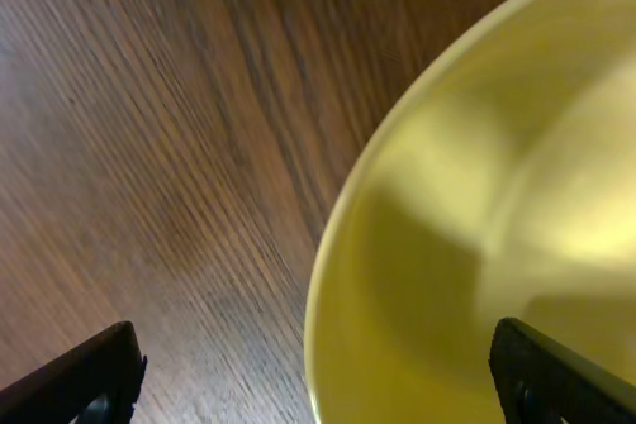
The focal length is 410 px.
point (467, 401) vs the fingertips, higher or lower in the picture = lower
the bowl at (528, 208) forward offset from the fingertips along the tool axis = 0.022 m
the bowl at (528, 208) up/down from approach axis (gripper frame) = up: 0.024 m
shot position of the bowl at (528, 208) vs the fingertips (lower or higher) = higher
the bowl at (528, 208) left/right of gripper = right
